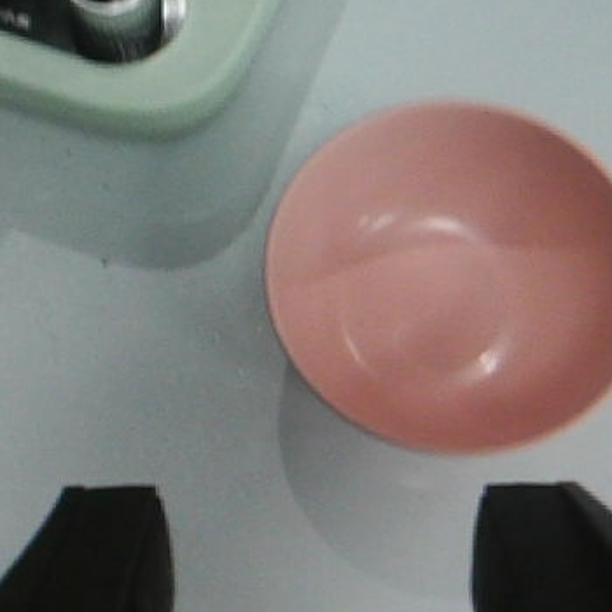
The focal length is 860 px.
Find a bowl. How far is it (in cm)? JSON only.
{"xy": [457, 263], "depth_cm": 34.9}
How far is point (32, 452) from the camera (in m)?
0.34
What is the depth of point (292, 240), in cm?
30.7
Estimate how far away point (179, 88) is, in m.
0.32
